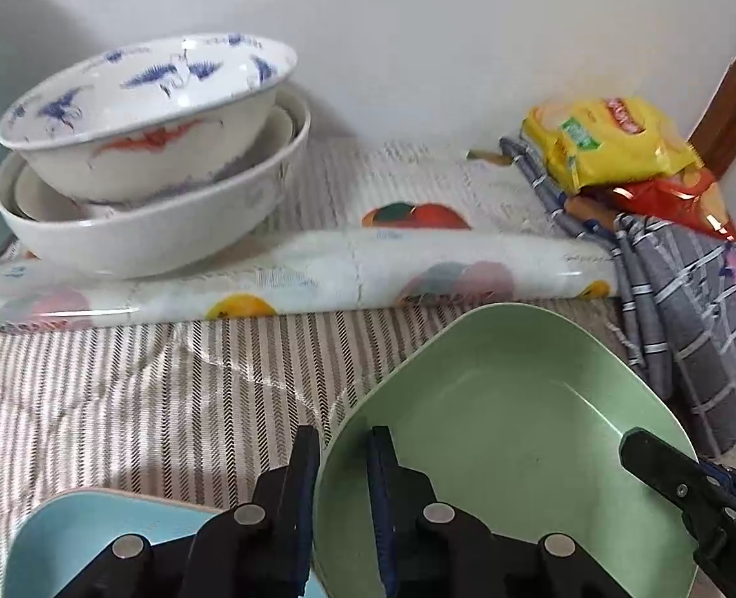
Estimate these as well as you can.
Tell me how far into the scene the striped bed cover at column 44, row 405 sits, measured from the camera.
[A] 66.7 centimeters
[B] 32.1 centimeters
[C] 15.5 centimeters
[D] 7.4 centimeters
Answer: C
Could you estimate how far the folded fruit-print cloth at column 347, row 275 is from the camera?
[A] 21.2 centimeters
[B] 36.4 centimeters
[C] 62.4 centimeters
Answer: A
For point column 193, row 189 and point column 620, row 524, whose distance to the camera is larger?
[A] point column 620, row 524
[B] point column 193, row 189
Answer: B
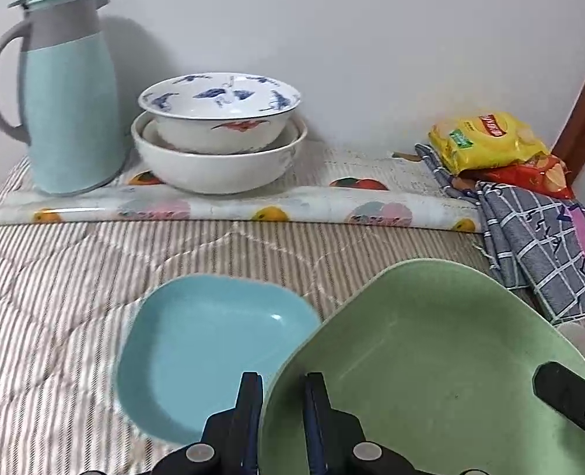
Tell me how far into the scene the bed at column 13, row 354 sits, measured from the camera.
[A] 22.7 centimeters
[B] 14.0 centimeters
Answer: A
Could you estimate how far point column 161, row 44 is from the camera?
[A] 22.6 centimeters
[B] 40.4 centimeters
[C] 72.4 centimeters
[D] 129.7 centimeters
Answer: B
For point column 349, row 424 and point column 261, row 363, whose distance to the camera is larger?
[A] point column 349, row 424
[B] point column 261, row 363
Answer: B
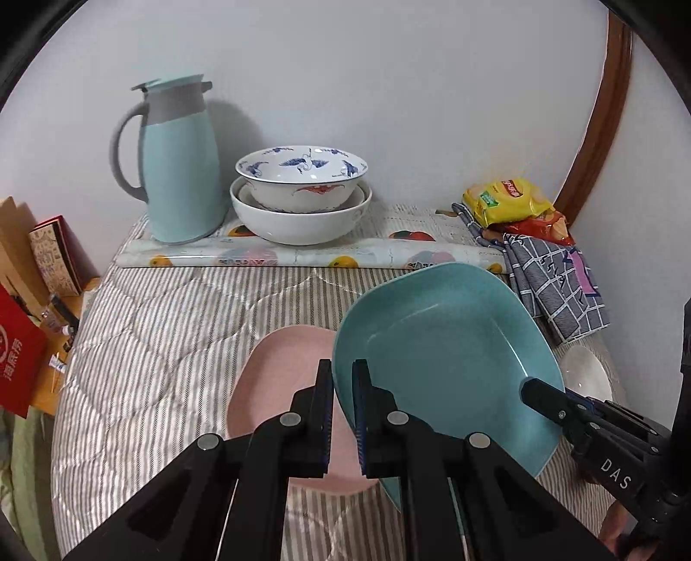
Tell me how far into the scene the teal rounded-square plastic plate at column 445, row 358 sits, measured from the camera.
[A] 25.7 centimeters
[B] 15.5 centimeters
Answer: B
Could you estimate how far point column 259, row 345 is from the camera?
[A] 50.0 centimeters
[B] 23.4 centimeters
[C] 11.0 centimeters
Answer: B
For the larger plain white bowl at column 300, row 220 and the pink rounded plastic plate at column 281, row 380, whose distance to the camera is larger?
[A] the larger plain white bowl
[B] the pink rounded plastic plate
Answer: A
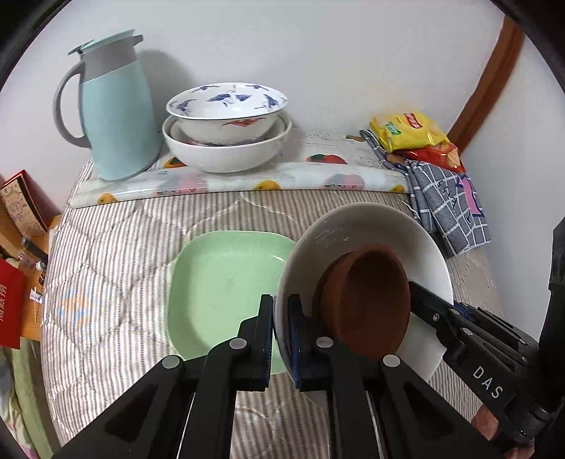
Tell me how far into the scene the checked cloth at column 441, row 198 sits, measured from the camera.
[A] 29.8 centimeters
[B] 52.1 centimeters
[C] 91.1 centimeters
Answer: A
Could you estimate how far the brown dish at column 371, row 300 is from the camera?
[A] 4.7 centimeters
[B] 7.7 centimeters
[C] 21.2 centimeters
[D] 12.8 centimeters
Answer: D
For the fruit-print mat at column 247, row 180 and the green square plate at column 219, row 286, whose distance to the camera is larger?
[A] the fruit-print mat
[B] the green square plate
Answer: A
